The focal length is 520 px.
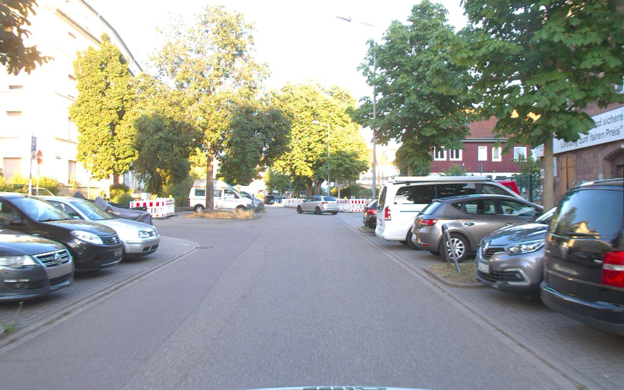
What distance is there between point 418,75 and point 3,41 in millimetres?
17042

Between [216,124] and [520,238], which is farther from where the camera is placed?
[216,124]

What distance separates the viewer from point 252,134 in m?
32.3

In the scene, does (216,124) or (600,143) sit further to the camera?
(216,124)

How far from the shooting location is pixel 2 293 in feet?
22.2

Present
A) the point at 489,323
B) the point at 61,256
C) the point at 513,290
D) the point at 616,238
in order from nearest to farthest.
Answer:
1. the point at 616,238
2. the point at 489,323
3. the point at 513,290
4. the point at 61,256

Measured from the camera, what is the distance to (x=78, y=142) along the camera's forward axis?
40134 millimetres

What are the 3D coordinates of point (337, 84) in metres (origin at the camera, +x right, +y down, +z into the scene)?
(2.75, -13.58, 70.06)

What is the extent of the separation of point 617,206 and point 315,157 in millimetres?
61615

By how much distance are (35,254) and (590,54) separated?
9.00 m

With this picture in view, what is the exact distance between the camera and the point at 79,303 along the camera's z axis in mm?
7675

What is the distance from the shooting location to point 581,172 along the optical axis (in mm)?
20592

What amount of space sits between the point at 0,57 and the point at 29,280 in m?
3.24

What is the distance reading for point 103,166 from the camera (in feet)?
111

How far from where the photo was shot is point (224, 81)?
3709 centimetres

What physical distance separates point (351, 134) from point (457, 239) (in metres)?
55.0

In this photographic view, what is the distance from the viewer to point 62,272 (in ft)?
24.6

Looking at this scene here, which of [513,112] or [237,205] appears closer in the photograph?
[513,112]

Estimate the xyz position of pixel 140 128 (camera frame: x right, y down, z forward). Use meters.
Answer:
(-10.56, -3.59, 31.43)

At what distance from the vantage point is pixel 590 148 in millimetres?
19782

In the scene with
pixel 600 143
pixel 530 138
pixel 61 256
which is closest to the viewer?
pixel 61 256

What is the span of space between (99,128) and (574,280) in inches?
1287

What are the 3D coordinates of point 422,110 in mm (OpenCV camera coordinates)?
(4127, -3007, 20457)
